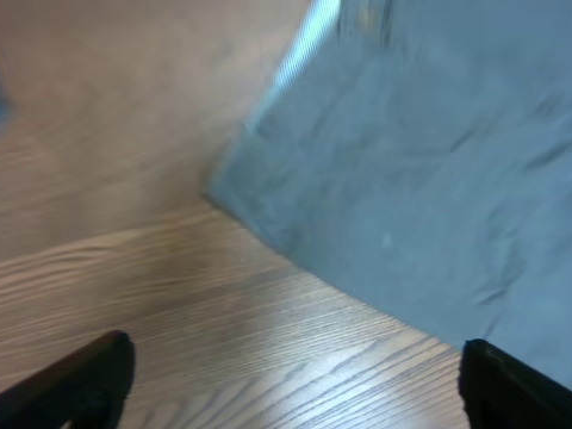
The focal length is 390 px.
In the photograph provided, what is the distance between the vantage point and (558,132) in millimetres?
346

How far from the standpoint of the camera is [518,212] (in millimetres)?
352

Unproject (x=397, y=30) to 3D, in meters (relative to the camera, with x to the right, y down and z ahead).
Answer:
(0.095, -0.157, 0.325)

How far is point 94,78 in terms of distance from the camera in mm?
311

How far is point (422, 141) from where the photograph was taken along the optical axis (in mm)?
337

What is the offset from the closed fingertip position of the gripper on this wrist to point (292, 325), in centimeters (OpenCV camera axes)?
(0.4, 6.6, 25.1)

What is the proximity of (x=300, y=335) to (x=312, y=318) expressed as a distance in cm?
1.9

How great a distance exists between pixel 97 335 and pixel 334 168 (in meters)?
0.248

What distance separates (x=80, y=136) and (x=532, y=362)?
1.517ft

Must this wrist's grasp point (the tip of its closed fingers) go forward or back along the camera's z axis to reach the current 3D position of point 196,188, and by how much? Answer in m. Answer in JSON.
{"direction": "forward", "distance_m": 0.231}

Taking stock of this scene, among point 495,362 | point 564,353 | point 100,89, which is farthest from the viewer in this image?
point 564,353

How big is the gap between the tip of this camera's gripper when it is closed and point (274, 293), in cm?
24.9

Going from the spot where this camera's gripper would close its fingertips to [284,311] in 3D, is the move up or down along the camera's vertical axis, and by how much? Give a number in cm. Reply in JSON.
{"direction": "down", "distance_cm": 5.2}

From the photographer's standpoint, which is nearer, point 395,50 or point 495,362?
point 495,362

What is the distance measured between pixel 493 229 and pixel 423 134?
112 millimetres

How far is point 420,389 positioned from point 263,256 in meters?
0.199

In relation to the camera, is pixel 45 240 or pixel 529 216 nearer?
pixel 45 240

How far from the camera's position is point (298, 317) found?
0.346m

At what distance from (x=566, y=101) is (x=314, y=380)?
34.6 centimetres

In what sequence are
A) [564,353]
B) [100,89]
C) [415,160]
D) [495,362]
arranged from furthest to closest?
[564,353] → [415,160] → [100,89] → [495,362]

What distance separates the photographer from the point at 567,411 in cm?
5.9

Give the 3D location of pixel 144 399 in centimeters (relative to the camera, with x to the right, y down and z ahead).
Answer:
(-12.4, 16.3, 34.3)

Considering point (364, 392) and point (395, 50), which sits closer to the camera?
point (395, 50)

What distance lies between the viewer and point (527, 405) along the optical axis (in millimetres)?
67

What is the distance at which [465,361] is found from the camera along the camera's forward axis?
0.304 feet

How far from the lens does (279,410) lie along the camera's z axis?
355 millimetres

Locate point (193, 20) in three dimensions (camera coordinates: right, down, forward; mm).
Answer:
(-74, -155, 312)
